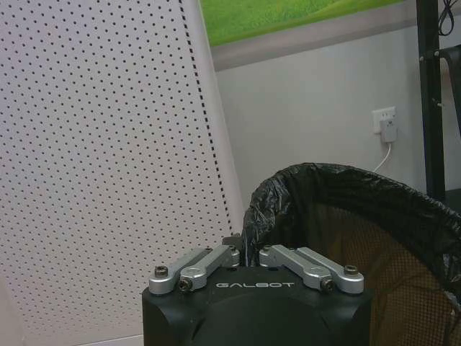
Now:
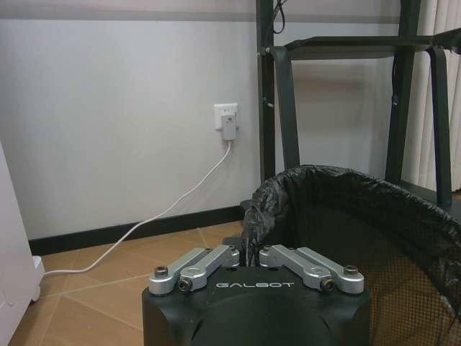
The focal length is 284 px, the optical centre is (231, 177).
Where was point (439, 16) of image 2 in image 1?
out of view
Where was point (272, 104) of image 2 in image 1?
[441, 104]
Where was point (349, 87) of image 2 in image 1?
out of view
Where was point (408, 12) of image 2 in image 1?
out of view
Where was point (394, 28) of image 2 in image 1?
out of view
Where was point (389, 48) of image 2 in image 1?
out of view
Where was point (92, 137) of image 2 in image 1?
[271, 150]
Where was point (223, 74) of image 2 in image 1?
[381, 82]
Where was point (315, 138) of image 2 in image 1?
out of view
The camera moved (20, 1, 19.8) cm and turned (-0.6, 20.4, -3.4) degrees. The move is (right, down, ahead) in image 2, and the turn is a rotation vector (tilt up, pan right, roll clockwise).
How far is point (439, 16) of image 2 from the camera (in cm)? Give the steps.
Same point in image 1: out of view, so can't triangulate
Depth ≈ 96.9 cm
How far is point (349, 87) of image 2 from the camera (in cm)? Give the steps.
Same point in image 1: out of view, so can't triangulate
Depth ≈ 109.1 cm
